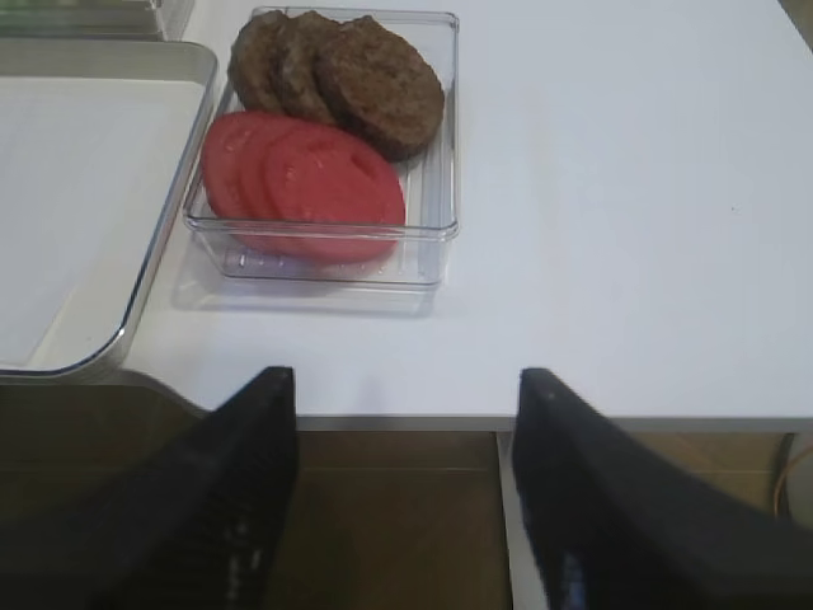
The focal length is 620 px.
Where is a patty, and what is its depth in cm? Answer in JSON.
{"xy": [379, 88], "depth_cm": 35.4}
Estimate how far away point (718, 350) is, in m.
0.314
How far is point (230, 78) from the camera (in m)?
0.334
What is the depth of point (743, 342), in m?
0.317
